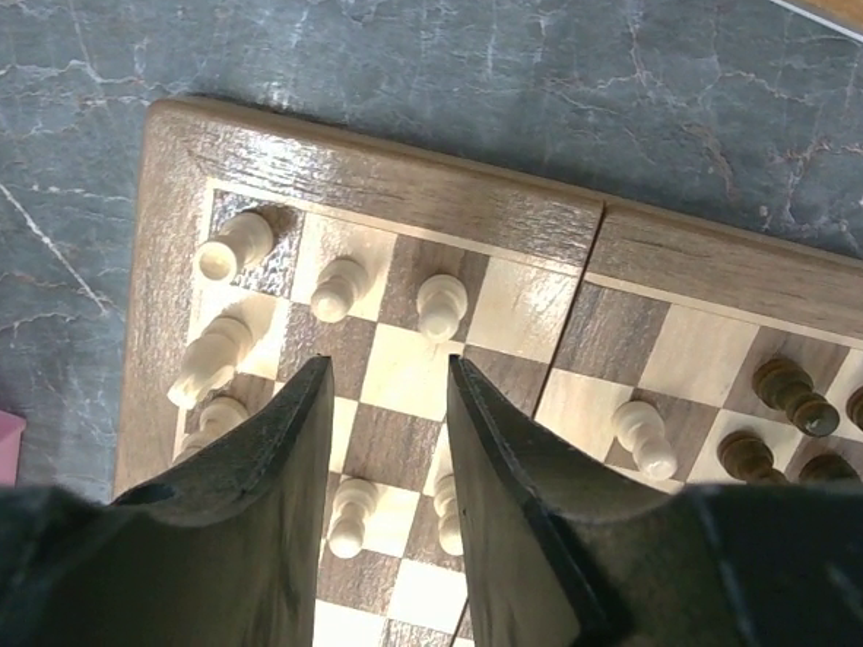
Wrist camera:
Input: If this photo were printed as a transparency, would the dark pawn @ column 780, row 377 appear on the right or left when viewed face-down?
Output: left
Input: Would a gripper nudging the dark pawn straight to the image's vertical midline push it right or left?
Output: left
Input: To push the board @ column 634, row 303 off the nearer of the photo's left and right edges, which side of it do I poke, left or right?
Output: left
